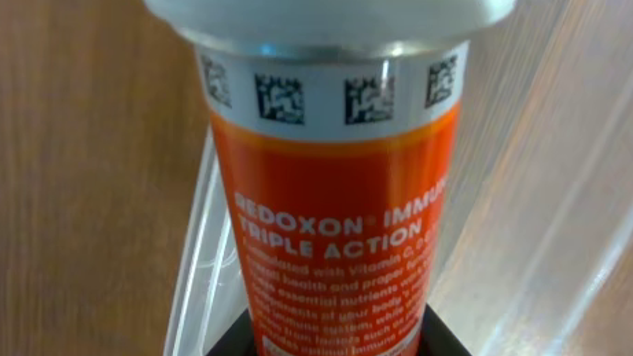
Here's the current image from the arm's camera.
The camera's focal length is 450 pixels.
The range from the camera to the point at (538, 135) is 8.8 in.
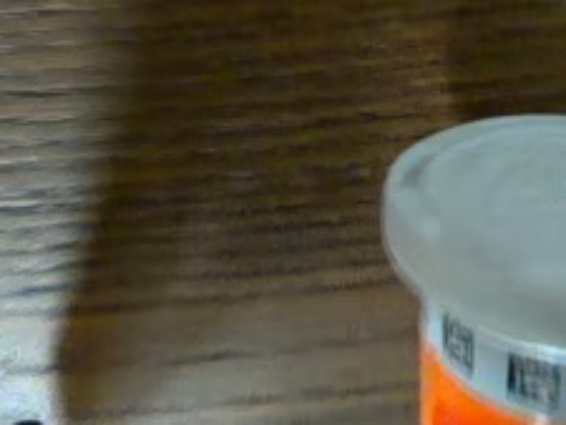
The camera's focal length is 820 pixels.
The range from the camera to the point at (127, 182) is 3.5 in.
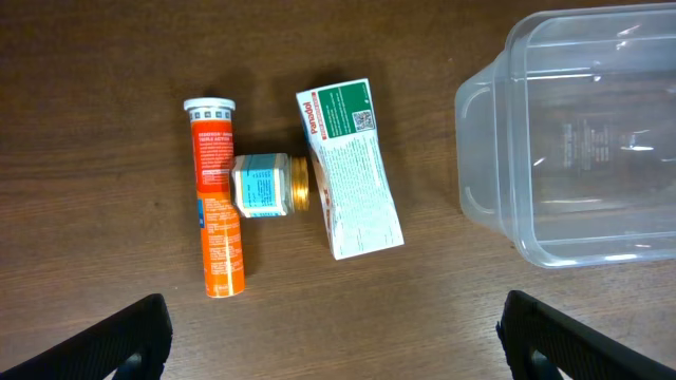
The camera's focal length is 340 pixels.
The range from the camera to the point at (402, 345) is 11.0 in.
